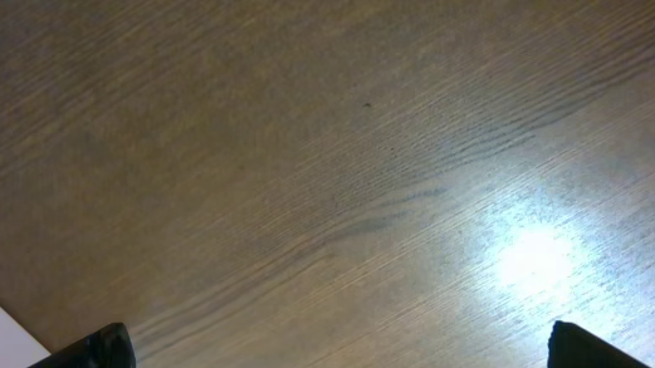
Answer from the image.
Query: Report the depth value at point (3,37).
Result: Point (3,37) is at a depth of 26.0 centimetres.
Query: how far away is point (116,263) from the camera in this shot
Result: Point (116,263) has a depth from the camera of 29.6 centimetres.
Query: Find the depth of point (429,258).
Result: The estimated depth of point (429,258) from the camera is 31.3 centimetres.
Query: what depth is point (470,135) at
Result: The depth at point (470,135) is 29.6 centimetres.
